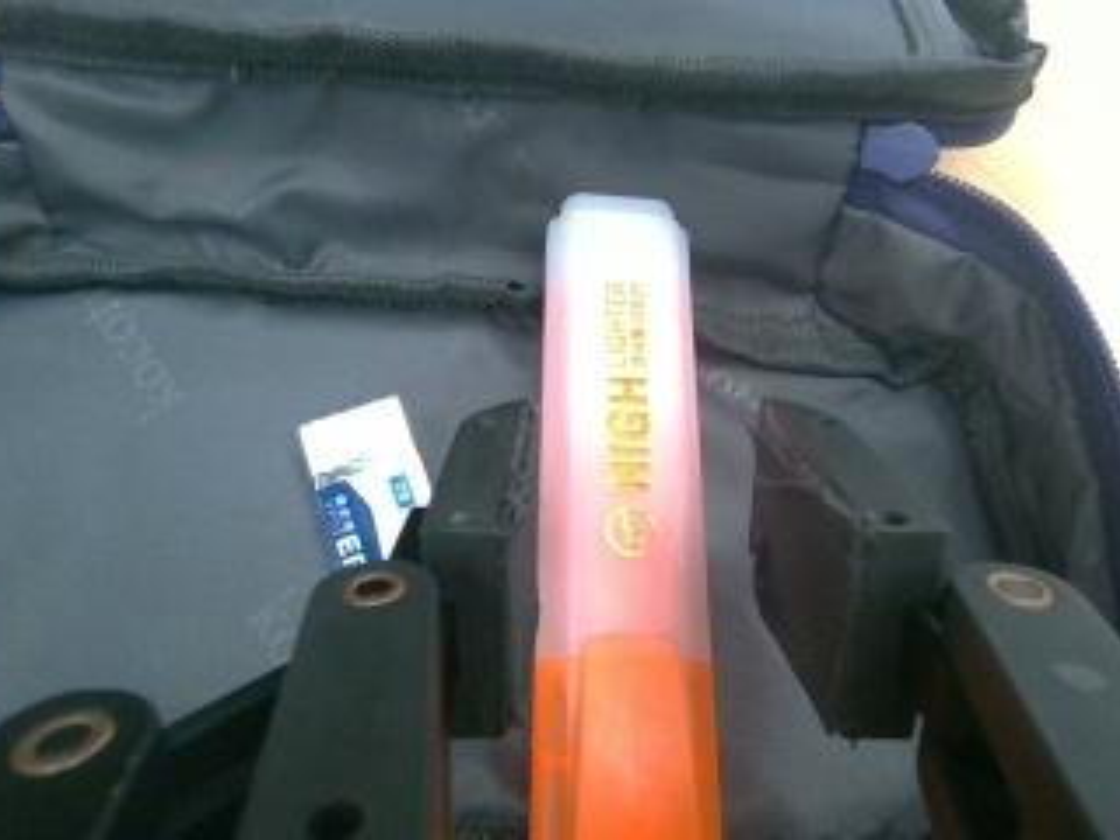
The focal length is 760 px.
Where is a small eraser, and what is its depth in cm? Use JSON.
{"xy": [362, 481], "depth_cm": 12.0}
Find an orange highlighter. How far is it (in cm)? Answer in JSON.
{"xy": [621, 526], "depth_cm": 9.1}
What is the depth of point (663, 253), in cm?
11.5
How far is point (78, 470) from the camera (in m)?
0.126
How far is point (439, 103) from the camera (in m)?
0.136
